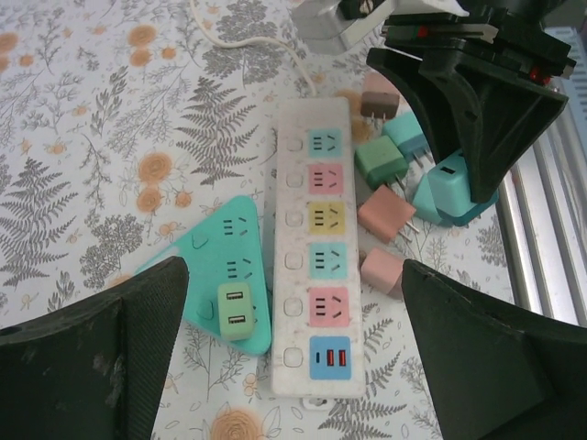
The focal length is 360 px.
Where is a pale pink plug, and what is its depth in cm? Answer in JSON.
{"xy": [382, 268], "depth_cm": 31.4}
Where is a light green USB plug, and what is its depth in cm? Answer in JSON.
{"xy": [235, 300], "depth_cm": 27.3}
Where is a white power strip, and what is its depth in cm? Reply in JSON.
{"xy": [318, 361], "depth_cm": 29.9}
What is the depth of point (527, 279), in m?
0.340
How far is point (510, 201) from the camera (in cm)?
37.0
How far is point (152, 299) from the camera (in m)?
0.114
